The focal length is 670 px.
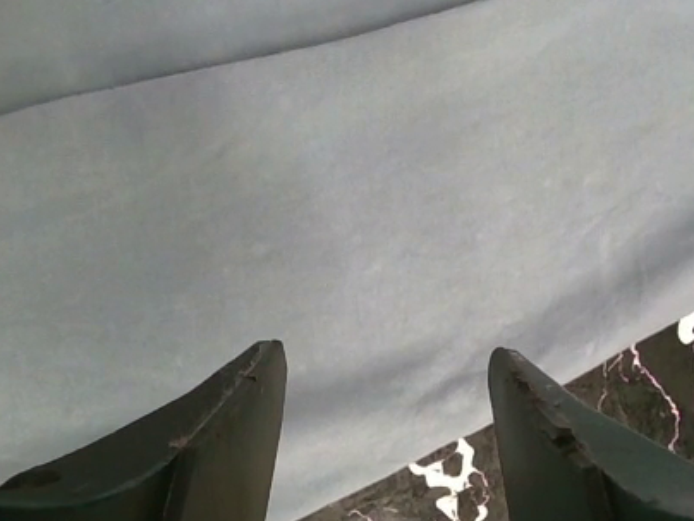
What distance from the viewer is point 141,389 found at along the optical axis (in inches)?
8.05

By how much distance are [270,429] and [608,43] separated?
0.591 ft

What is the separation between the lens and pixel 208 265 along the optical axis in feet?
0.666

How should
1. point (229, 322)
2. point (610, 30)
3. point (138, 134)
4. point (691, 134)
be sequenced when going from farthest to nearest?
point (691, 134) > point (610, 30) > point (229, 322) > point (138, 134)

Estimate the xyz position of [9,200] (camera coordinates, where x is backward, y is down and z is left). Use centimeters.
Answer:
(-18.2, -1.6, 8.8)

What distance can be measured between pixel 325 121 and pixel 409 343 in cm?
8.0

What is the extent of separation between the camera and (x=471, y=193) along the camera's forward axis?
0.738 feet

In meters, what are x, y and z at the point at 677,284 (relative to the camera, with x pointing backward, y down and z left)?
(-0.259, 0.010, -0.133)

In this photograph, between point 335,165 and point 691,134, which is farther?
point 691,134

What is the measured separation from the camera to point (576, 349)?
252 millimetres

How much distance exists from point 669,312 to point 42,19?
23.8cm

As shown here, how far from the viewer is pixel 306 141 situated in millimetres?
202

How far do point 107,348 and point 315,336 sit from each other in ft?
0.205

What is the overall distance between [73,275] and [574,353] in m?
0.178

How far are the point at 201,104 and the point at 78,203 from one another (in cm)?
4.3

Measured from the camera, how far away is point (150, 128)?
0.188 metres

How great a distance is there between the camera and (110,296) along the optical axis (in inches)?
7.71

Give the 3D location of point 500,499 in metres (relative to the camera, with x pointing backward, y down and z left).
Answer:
(-0.263, 0.096, -0.062)

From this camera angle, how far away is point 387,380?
0.754ft

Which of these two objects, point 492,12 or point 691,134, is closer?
point 492,12

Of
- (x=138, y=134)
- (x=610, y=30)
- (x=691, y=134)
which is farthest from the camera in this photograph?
(x=691, y=134)

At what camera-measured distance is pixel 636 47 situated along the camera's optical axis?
23.4 cm

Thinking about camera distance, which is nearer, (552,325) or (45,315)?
(45,315)
